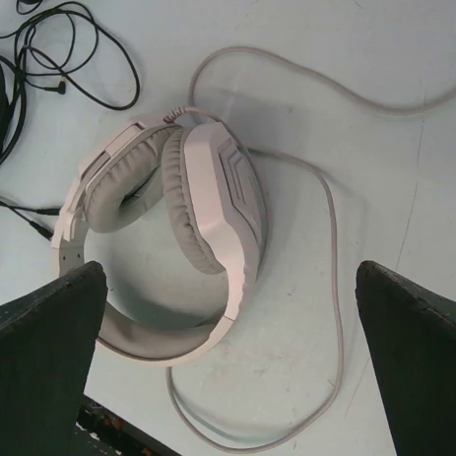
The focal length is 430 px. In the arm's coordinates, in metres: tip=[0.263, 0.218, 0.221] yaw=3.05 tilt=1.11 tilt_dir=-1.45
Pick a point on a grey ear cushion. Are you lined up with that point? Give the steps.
Grey ear cushion: at (197, 249)
Going straight down, the gripper lands at: (337, 286)
Error right in the image ~ -0.084 m
Error up in the image ~ 0.025 m
Image right, in the arm's axes = (cos(yaw), sin(yaw)) = (cos(3.05), sin(3.05)) = (-0.996, 0.091)
Image up, in the arm's axes = (-sin(yaw), cos(yaw)) = (-0.091, -0.996)
Move = error right * image right + error up * image up = -0.084 * (-0.996, 0.091) + 0.025 * (-0.091, -0.996) = (0.081, -0.033) m
New position = tip + move = (0.263, 0.218) + (0.081, -0.033) = (0.344, 0.185) m
Distance to move = sqrt(0.081**2 + (-0.033)**2) = 0.087 m
Lined up (within 0.02 m)? 0.087 >= 0.02, so no
